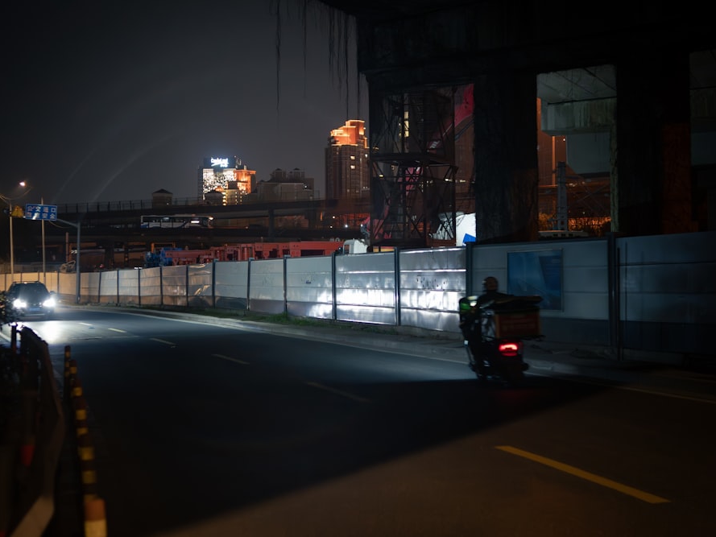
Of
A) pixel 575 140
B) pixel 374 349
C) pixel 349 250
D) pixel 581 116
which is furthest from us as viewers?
pixel 349 250

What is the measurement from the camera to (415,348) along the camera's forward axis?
59.9 ft

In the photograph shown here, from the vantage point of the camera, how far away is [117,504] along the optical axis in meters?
6.18

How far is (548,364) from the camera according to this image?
47.6 feet

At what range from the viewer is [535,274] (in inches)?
675

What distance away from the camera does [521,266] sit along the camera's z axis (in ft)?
57.8

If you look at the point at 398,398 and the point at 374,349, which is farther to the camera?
the point at 374,349

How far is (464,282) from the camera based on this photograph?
19454 mm

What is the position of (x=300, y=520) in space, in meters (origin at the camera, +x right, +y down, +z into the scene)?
(-0.44, 1.90, 5.69)

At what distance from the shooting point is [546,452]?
7.71m

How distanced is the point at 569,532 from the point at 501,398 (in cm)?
571

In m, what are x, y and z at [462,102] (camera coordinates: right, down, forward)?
(7.46, -11.81, 53.93)

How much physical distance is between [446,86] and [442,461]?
53.8 ft

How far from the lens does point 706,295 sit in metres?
13.2

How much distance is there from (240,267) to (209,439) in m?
25.9

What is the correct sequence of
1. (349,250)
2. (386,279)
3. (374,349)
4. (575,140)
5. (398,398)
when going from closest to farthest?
(398,398)
(374,349)
(386,279)
(575,140)
(349,250)

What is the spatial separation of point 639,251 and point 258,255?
45.5 meters

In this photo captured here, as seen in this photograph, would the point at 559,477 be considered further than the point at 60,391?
No

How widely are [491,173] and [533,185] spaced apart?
46.4 inches

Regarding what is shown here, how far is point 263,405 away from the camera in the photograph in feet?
35.3

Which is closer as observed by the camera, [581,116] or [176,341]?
[176,341]

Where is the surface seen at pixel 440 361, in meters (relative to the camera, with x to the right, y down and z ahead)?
(1.74, 1.98, 16.05)

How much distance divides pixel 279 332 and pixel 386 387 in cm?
1312
